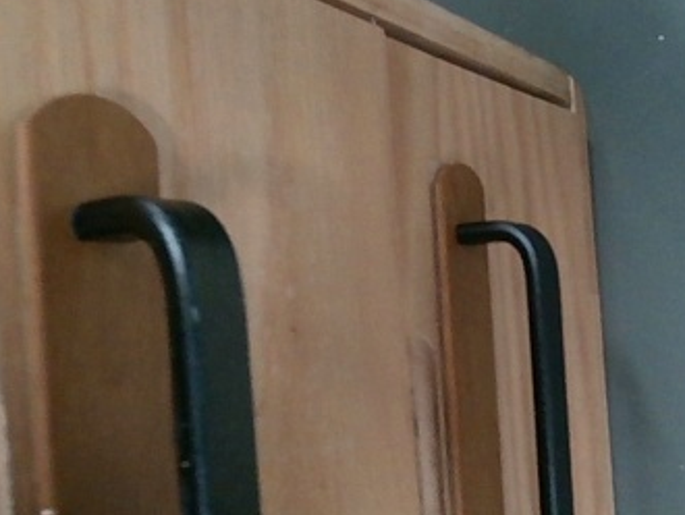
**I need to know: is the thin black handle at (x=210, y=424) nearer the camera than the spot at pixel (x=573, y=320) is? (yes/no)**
yes

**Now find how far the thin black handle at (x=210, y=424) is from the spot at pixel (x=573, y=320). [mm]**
about 247mm

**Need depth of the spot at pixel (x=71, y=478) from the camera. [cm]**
about 14cm

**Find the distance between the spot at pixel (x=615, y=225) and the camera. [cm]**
about 37cm

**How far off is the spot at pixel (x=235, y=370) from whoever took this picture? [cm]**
about 14cm

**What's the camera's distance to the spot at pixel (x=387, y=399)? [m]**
about 0.23m

